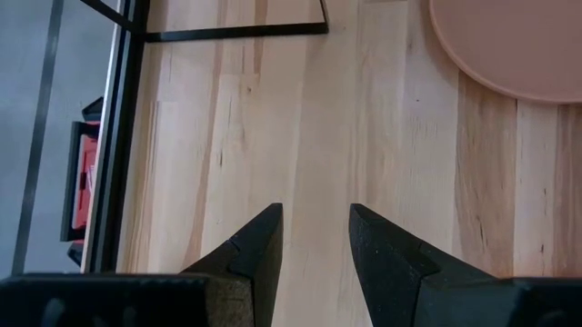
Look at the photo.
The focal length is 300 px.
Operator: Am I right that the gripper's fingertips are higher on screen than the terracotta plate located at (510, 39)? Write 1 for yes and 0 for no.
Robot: 0
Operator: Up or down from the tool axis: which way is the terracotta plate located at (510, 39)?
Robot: up
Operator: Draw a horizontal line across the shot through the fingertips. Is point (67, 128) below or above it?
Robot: above
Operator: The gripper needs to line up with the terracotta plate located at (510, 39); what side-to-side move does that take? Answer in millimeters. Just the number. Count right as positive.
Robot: +170
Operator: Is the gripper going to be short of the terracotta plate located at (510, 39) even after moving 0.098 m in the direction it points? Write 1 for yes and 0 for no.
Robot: 1
